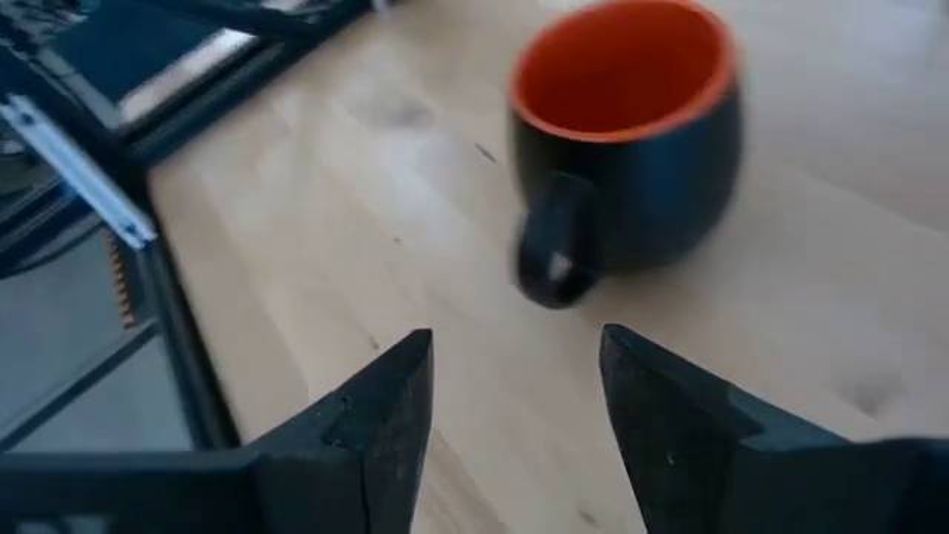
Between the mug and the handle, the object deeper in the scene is the mug.
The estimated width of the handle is 1.2 inches.
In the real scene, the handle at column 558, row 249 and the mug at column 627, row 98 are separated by 4.1 inches, point to point.
